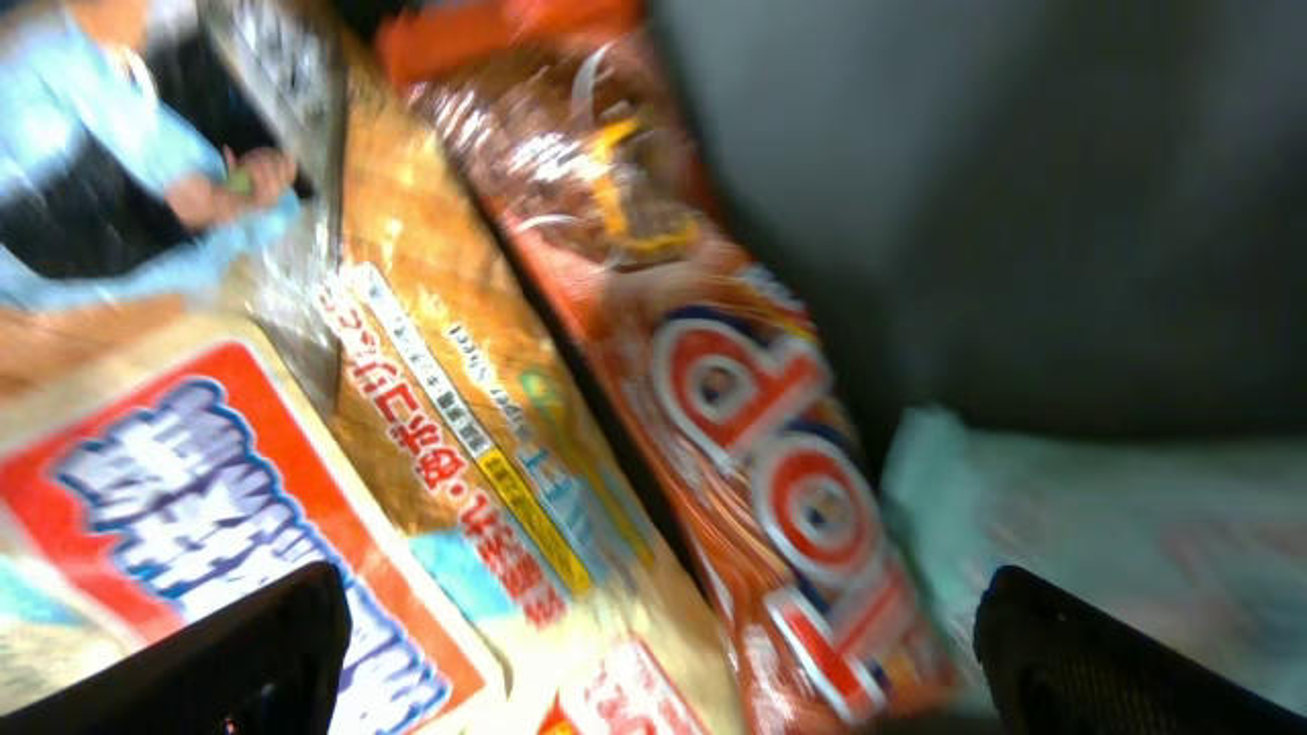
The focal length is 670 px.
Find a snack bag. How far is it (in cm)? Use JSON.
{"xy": [552, 113], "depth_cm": 13.2}
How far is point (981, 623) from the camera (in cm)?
9.7
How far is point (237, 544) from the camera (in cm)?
11.7
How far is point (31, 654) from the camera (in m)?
0.114
